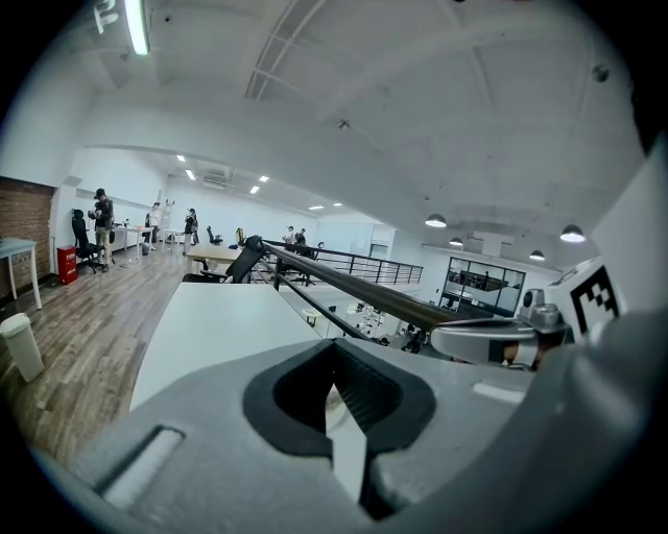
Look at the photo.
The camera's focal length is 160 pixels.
Compare point x=242, y=344 with point x=234, y=165: which one is closer to the camera?
(A) point x=242, y=344 (B) point x=234, y=165
Answer: (A)
Which object, point x=405, y=210 or point x=399, y=304, has more distance to the camera?
(A) point x=399, y=304 (B) point x=405, y=210
Answer: (B)
Pick the nearer of point x=452, y=272 and point x=402, y=221.
(A) point x=452, y=272 (B) point x=402, y=221
Answer: (B)
Let me check the distance from point x=405, y=210 to point x=234, y=165.
(A) 2.83 m (B) 5.10 m
Answer: (B)
How long would a straight line from point x=399, y=304 to point x=429, y=145 be?
(A) 6.33 m (B) 10.69 m (C) 3.75 m
Answer: (C)
How far does point x=429, y=145 lie from the point of view of this shot?
(A) 4.92 m (B) 1.26 m (C) 9.72 m (D) 2.49 m
Answer: (D)
how far away is point x=242, y=344 from point x=402, y=221
(A) 2.77 m (B) 12.45 m (C) 26.41 m (D) 5.87 m
Answer: (D)
